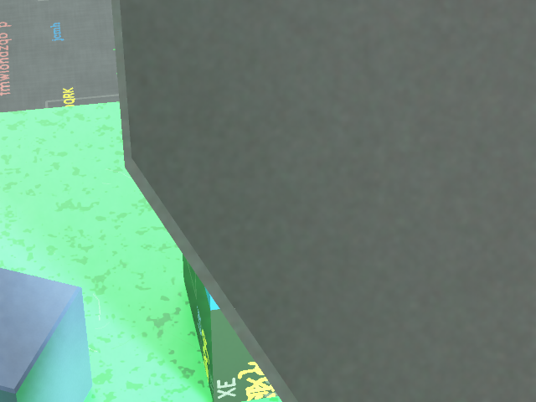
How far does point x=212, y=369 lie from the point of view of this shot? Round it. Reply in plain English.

Point x=212, y=369 is at a depth of 59 centimetres.

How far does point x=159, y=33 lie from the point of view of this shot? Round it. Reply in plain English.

Point x=159, y=33 is at a depth of 45 centimetres.

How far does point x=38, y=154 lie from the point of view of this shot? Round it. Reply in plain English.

Point x=38, y=154 is at a depth of 72 centimetres.

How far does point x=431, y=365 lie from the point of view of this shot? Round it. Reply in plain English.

Point x=431, y=365 is at a depth of 34 centimetres.

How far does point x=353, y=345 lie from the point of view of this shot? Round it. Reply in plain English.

Point x=353, y=345 is at a depth of 38 centimetres.

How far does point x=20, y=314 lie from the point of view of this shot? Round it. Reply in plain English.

Point x=20, y=314 is at a depth of 56 centimetres.

